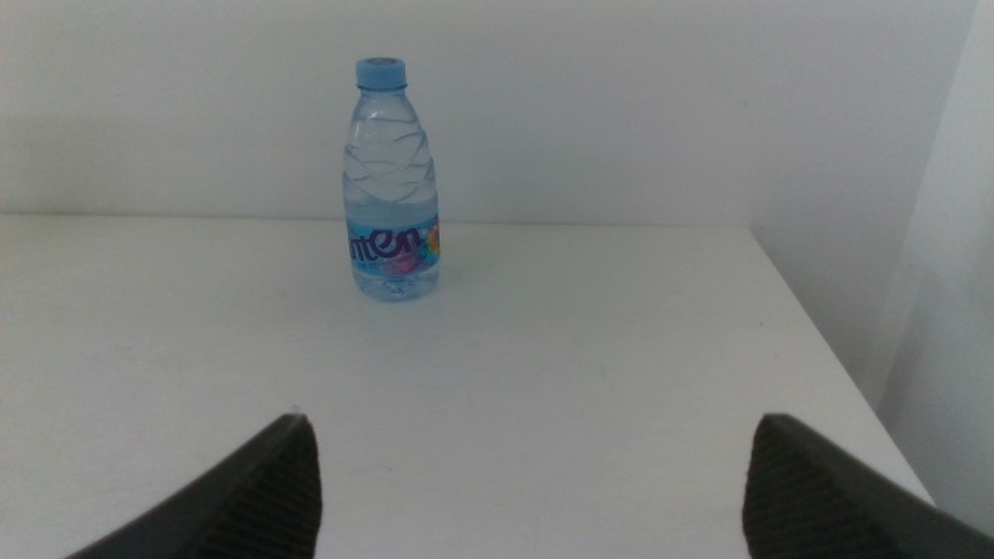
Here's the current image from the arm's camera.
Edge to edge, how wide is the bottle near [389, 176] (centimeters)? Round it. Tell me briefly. The bottle near [389, 176] is approximately 6 cm in width.
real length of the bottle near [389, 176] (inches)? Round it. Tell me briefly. The estimated length of the bottle near [389, 176] is 7 in.
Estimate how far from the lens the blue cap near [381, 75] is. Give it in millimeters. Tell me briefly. In camera coordinates, the blue cap near [381, 75] has a depth of 460 mm.
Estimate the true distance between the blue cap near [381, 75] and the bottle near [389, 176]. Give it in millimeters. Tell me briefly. The blue cap near [381, 75] and the bottle near [389, 176] sit about 66 mm from each other.
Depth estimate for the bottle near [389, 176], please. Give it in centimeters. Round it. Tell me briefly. Along the camera's viewing axis, the bottle near [389, 176] is 48 cm out.
